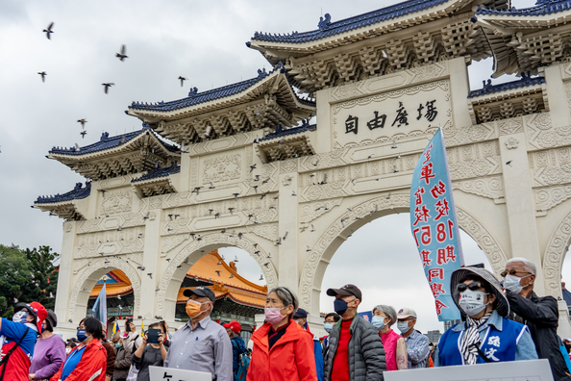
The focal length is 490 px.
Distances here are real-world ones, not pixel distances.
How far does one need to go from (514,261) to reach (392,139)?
6.98 metres

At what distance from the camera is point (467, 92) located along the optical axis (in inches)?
382

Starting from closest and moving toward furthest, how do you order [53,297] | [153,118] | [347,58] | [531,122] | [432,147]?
[432,147]
[531,122]
[347,58]
[153,118]
[53,297]

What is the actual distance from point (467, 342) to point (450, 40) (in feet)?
28.3

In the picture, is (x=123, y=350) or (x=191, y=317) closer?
(x=191, y=317)

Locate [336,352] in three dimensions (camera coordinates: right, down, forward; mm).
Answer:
(382, 1205, 3572)

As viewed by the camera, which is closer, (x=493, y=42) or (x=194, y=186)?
(x=493, y=42)

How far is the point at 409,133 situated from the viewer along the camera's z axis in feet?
32.6

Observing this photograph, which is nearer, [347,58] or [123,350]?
[123,350]

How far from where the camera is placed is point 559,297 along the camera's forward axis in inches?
314

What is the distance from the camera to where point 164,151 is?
44.2ft

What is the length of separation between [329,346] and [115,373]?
455cm

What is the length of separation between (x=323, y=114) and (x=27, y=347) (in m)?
8.16

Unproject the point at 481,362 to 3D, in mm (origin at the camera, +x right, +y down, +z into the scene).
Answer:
(989, 868, 2427)

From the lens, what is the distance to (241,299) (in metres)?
18.7

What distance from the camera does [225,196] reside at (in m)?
11.7

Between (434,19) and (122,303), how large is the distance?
15778 mm

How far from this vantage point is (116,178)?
548 inches

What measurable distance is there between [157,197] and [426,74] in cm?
729

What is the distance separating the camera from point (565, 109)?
888 cm

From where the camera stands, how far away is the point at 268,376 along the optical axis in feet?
10.1

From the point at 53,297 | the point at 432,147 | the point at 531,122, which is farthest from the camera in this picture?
the point at 53,297

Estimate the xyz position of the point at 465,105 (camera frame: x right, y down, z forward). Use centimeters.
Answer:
(353, -166, 964)
